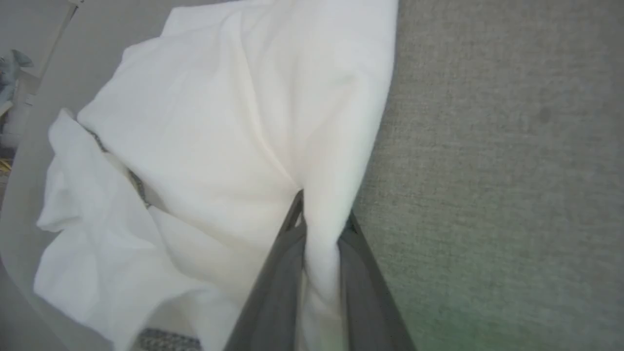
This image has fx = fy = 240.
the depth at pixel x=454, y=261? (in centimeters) about 8.1 cm
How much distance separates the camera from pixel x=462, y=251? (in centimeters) about 8.1 cm
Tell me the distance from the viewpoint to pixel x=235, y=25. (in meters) about 0.132 m
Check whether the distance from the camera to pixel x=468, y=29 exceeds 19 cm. no
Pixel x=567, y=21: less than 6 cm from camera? no
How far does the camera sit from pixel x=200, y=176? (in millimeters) about 122 mm
